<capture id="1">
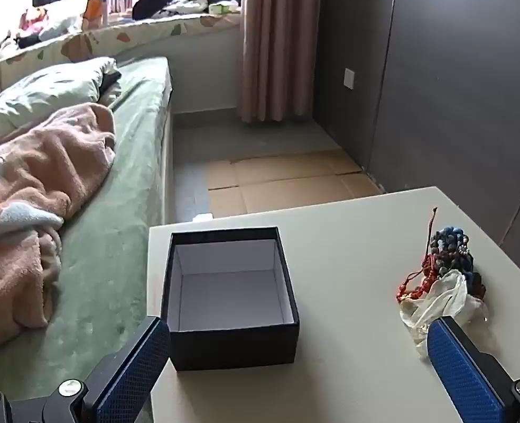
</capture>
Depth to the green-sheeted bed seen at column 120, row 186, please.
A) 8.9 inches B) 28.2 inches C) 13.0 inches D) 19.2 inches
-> D
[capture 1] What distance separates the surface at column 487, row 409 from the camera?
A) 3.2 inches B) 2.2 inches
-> B
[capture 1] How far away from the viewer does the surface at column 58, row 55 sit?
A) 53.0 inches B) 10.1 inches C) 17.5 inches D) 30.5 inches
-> A
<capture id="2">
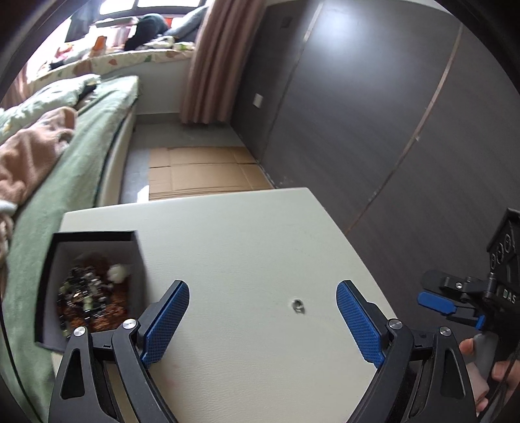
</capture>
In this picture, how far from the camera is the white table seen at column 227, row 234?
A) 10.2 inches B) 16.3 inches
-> A
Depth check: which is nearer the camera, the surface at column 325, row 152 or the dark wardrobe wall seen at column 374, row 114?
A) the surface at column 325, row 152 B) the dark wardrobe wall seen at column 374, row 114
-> B
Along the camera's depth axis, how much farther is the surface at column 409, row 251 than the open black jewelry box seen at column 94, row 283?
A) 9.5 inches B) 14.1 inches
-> B
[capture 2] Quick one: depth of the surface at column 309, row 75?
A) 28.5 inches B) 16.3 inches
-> A
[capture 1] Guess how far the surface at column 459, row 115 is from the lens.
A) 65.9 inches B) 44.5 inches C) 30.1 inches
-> C
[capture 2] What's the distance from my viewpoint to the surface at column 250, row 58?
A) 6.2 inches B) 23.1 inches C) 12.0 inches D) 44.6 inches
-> D
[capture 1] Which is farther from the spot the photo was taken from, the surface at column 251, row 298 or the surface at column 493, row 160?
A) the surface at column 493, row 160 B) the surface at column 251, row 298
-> A
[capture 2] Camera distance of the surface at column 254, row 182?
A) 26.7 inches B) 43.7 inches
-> B
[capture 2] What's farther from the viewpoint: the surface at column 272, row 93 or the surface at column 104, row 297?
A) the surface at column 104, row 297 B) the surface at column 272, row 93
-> B
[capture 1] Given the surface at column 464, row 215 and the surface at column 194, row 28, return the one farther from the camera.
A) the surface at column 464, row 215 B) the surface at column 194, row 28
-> B
